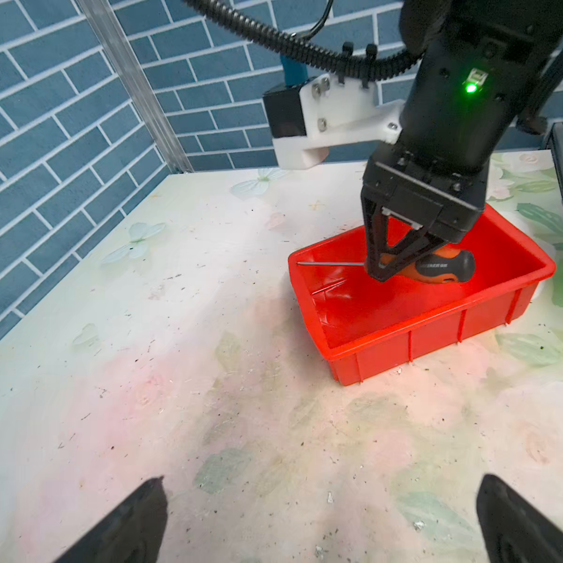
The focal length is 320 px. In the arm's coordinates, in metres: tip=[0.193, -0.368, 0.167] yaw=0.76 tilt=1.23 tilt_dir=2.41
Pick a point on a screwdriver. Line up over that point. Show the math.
Screwdriver: at (447, 266)
Going straight down, the gripper lands at: (371, 550)
Error right in the image ≈ 0.083 m
Error up in the image ≈ 0.149 m
Image right, in the arm's axes = (cos(yaw), sin(yaw)) = (cos(0.76), sin(0.76)) = (0.725, 0.689)
Image up, in the arm's axes = (-sin(yaw), cos(yaw)) = (-0.689, 0.725)
Move = error right × image right + error up × image up = 0.083 × (0.725, 0.689) + 0.149 × (-0.689, 0.725) = (-0.042, 0.165) m
Goal = tip + move = (0.193, -0.368) + (-0.042, 0.165) = (0.151, -0.203) m
Length of the move = √((-0.042)² + 0.165²) = 0.170 m
Already lined up (within 0.02 m)? 0.170 ≥ 0.02, so no
